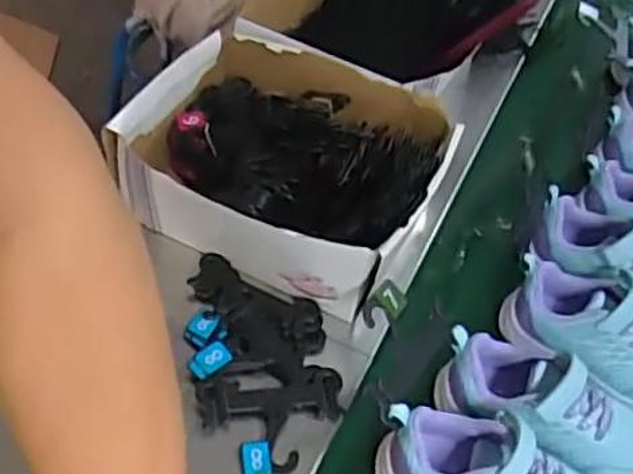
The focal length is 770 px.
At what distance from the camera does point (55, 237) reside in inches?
10.29

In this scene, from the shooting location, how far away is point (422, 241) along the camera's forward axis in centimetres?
72.1

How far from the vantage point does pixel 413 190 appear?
55.2cm

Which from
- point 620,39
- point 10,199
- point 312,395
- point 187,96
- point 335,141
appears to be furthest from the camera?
point 620,39

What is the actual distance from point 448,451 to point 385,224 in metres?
0.165

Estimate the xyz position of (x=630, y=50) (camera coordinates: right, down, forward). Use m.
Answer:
(0.327, -0.196, 0.834)

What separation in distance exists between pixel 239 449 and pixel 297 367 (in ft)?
0.245

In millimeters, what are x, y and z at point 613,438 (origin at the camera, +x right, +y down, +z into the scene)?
(200, 137, 539)

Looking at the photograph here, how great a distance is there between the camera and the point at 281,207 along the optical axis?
1.784 ft

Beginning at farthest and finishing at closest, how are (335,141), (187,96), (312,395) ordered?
(187,96) > (335,141) > (312,395)

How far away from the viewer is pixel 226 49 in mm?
701

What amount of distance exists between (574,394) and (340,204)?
0.681ft

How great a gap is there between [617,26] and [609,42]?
20 millimetres

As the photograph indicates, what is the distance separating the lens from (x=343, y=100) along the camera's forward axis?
2.210 ft

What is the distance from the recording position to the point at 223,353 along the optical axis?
553mm

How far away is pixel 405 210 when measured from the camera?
54.6 cm

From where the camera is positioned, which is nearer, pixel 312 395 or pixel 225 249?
pixel 312 395

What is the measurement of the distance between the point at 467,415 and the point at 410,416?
45mm

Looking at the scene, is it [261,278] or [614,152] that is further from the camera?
[614,152]

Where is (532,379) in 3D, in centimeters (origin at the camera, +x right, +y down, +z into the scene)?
(15.0, 9.9, 55.0)

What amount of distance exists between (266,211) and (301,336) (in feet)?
0.337

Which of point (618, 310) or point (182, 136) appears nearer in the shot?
point (618, 310)

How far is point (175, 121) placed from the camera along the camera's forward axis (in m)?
0.650
